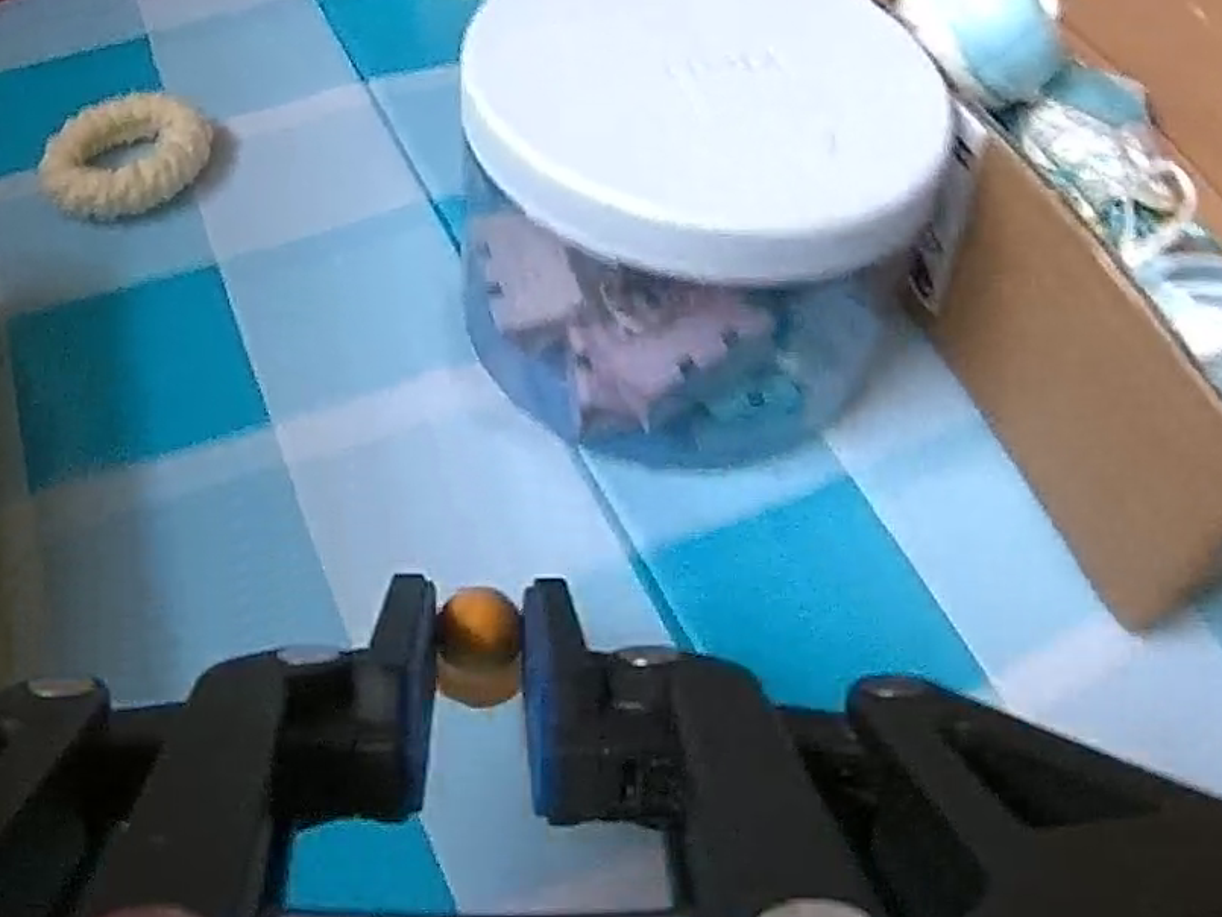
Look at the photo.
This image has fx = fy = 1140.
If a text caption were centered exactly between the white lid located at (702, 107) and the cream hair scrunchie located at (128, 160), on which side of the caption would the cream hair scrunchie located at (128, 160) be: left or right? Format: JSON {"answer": "left"}
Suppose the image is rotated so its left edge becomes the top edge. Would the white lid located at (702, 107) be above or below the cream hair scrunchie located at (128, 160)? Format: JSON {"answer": "below"}
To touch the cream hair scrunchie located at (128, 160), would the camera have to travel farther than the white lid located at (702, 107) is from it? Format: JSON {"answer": "yes"}
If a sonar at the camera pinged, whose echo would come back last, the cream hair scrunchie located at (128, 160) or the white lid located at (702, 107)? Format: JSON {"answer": "the cream hair scrunchie"}
